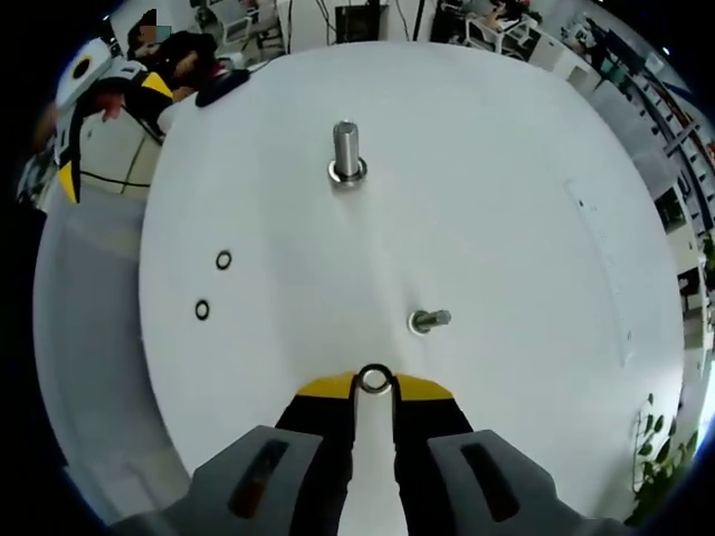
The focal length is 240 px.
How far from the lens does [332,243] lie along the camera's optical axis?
199mm

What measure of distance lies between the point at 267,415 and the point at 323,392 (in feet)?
0.41

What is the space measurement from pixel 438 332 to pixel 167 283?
10.70 inches

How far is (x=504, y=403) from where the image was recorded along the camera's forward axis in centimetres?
16.5

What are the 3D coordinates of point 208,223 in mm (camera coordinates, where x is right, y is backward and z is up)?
(-163, -203, 52)

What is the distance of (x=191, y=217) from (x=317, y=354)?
20.2 cm

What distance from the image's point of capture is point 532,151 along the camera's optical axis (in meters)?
0.24

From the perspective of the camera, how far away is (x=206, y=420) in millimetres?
154

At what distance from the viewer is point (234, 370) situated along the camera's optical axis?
0.555 ft

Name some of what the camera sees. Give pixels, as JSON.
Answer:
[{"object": "washer", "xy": [377, 366]}]

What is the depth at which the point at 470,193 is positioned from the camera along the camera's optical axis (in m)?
0.22

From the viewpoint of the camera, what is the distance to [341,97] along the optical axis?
254 millimetres

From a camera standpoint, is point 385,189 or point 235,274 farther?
point 385,189

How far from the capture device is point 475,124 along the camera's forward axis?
248 millimetres

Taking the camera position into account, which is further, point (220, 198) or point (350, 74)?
point (350, 74)

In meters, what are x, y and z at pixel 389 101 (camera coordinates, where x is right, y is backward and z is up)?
(0.031, -0.253, 0.229)

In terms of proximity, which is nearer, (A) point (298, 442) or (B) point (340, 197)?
(A) point (298, 442)

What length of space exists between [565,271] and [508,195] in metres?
0.11
